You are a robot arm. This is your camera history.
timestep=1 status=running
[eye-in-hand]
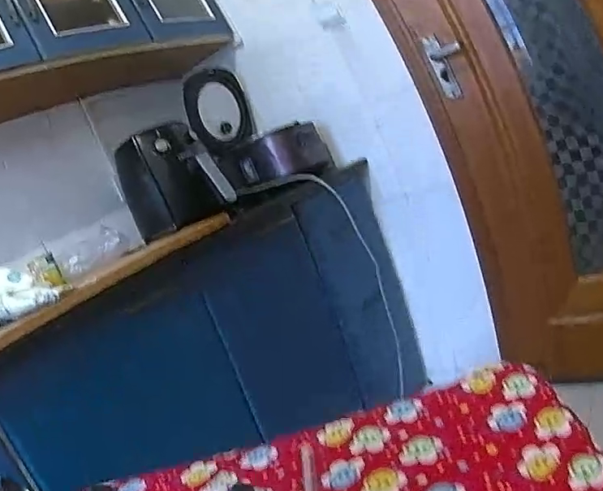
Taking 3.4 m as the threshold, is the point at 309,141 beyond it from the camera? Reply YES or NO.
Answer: NO
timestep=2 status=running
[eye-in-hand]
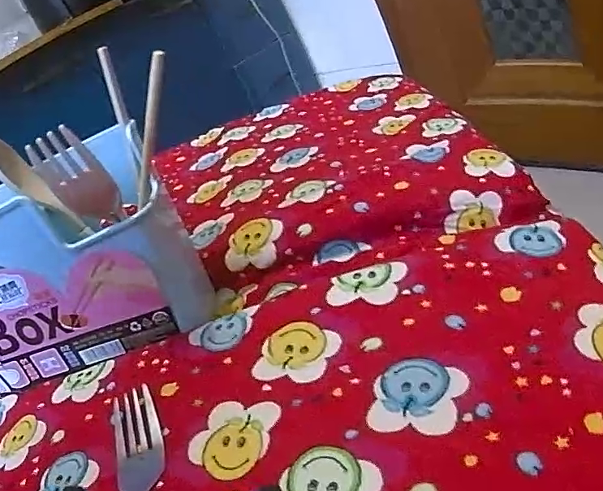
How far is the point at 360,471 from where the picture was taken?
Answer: 0.16 m
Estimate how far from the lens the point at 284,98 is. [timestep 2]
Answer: 1.45 m
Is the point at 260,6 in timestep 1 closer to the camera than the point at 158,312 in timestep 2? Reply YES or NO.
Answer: NO
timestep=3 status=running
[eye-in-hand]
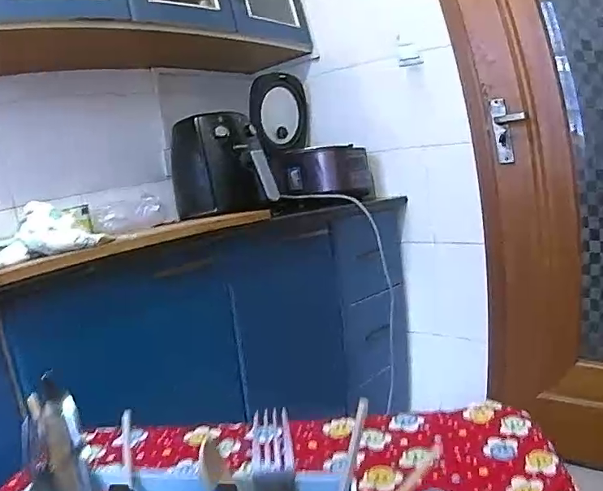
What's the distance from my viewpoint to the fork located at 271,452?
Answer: 0.27 m
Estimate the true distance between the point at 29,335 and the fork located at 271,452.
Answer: 0.57 m
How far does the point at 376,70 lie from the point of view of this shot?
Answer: 1.56 m
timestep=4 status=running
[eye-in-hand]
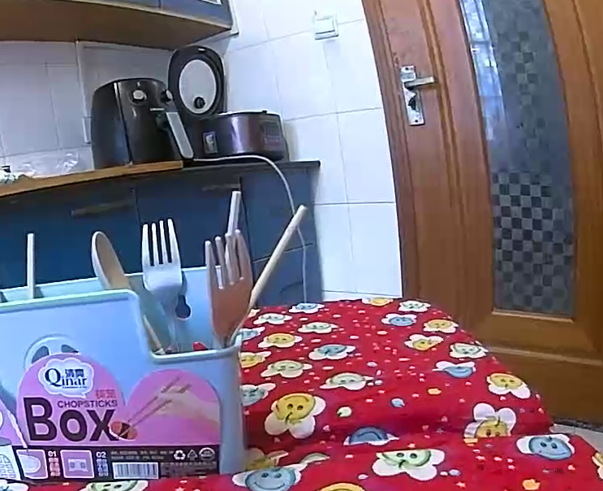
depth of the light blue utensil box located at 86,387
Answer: 0.24 m
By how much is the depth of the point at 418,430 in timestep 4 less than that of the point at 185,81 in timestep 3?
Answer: 1.28 m
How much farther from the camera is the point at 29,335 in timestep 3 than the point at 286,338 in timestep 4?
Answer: 0.20 m
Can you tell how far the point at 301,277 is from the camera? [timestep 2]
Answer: 0.29 m
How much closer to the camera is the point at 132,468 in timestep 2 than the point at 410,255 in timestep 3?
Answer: 1.43 m
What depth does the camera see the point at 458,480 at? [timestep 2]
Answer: 0.14 m
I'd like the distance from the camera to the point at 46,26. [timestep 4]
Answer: 1.23 m
